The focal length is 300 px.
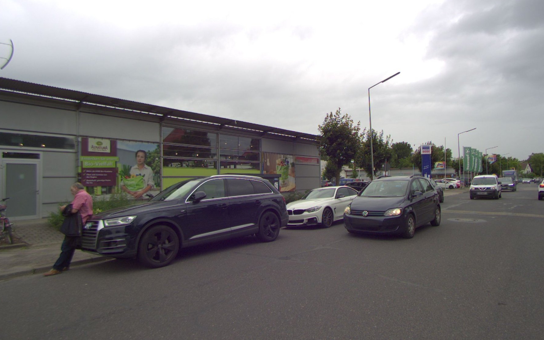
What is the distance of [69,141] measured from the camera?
14.2 m

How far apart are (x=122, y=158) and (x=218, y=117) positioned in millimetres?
5426

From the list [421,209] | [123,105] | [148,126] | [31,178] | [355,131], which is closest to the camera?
[421,209]

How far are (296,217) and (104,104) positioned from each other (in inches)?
395

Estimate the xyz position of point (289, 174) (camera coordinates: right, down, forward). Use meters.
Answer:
(1.36, 0.36, 23.56)

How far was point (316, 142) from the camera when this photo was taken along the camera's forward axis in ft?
76.8

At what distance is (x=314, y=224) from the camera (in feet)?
34.3

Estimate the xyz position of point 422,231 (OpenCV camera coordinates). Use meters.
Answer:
(4.18, 1.64, 8.30)

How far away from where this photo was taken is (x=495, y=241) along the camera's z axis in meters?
6.84

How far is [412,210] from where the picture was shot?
8241 millimetres

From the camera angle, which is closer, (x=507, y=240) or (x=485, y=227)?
(x=507, y=240)

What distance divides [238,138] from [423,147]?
1112 inches

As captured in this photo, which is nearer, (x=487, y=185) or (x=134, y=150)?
(x=134, y=150)

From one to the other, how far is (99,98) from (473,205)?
1869 cm

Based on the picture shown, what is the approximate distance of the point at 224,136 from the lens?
2253 cm

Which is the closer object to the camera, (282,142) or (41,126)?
(41,126)

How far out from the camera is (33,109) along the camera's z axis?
1179 cm

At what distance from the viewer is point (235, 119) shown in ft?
58.9

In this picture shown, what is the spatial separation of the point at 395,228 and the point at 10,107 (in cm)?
1392

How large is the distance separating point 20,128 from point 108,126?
3178 millimetres

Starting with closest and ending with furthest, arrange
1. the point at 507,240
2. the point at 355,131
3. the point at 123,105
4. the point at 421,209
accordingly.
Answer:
the point at 507,240 → the point at 421,209 → the point at 123,105 → the point at 355,131

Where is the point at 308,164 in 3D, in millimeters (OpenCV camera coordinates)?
(3095, -480, 25677)

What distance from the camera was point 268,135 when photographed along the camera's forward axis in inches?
868
